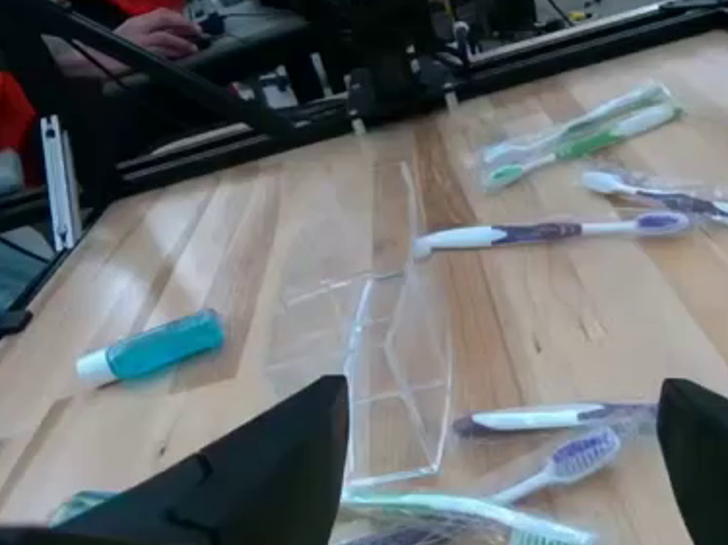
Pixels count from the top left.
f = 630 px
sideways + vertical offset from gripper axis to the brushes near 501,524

0.4 inches to the right, 4.4 inches down

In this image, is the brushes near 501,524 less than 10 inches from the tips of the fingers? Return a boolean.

True

